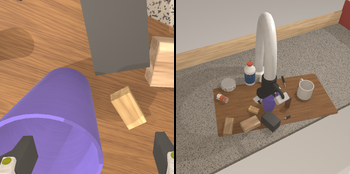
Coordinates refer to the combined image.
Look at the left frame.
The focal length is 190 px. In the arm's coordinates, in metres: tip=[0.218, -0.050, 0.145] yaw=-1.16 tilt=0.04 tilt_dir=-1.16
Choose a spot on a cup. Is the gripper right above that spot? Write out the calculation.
Cup: pixel (50, 135)
Where the gripper would land: (96, 73)
Error right in the image ≈ -0.054 m
Error up in the image ≈ -0.051 m
Image right, in the arm's axes = (cos(yaw), sin(yaw)) = (cos(-1.16), sin(-1.16)) = (0.399, -0.917)
Image up, in the arm's axes = (-sin(yaw), cos(yaw)) = (0.917, 0.399)
Move = error right * image right + error up * image up = -0.054 * (0.399, -0.917) + (-0.051) * (0.917, 0.399) = (-0.068, 0.029) m
Target = tip + move = (0.218, -0.050) + (-0.068, 0.029) = (0.150, -0.021) m
Distance to move = sqrt((-0.068)^2 + 0.029^2) = 0.074 m
Lined up (within 0.02 m)? 0.074 >= 0.02, so no
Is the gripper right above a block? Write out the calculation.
Block: pixel (127, 108)
Where the gripper would land: (96, 73)
Error right in the image ≈ 0.038 m
Error up in the image ≈ -0.042 m
Image right, in the arm's axes = (cos(yaw), sin(yaw)) = (cos(-1.16), sin(-1.16)) = (0.399, -0.917)
Image up, in the arm's axes = (-sin(yaw), cos(yaw)) = (0.917, 0.399)
Move = error right * image right + error up * image up = 0.038 * (0.399, -0.917) + (-0.042) * (0.917, 0.399) = (-0.023, -0.052) m
Target = tip + move = (0.218, -0.050) + (-0.023, -0.052) = (0.195, -0.102) m
Distance to move = sqrt((-0.023)^2 + (-0.052)^2) = 0.057 m
Lined up (within 0.02 m)? 0.057 >= 0.02, so no
